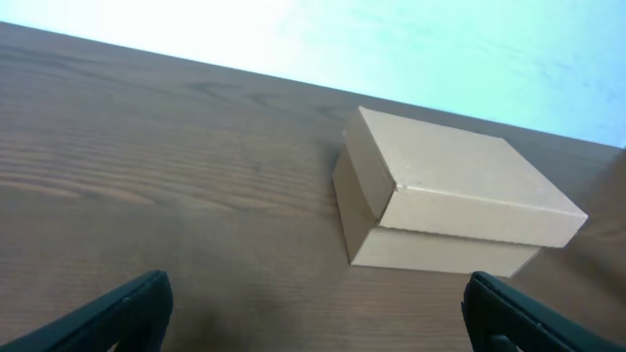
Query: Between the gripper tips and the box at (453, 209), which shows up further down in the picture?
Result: The gripper tips are further down in the picture.
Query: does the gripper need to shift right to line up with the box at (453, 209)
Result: Yes
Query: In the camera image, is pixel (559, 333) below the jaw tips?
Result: Yes.
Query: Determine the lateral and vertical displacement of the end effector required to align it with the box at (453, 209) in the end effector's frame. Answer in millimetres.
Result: Go 114 mm right and 67 mm down.
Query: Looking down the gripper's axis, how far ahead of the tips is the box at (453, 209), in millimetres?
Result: About 151 mm, forward only.
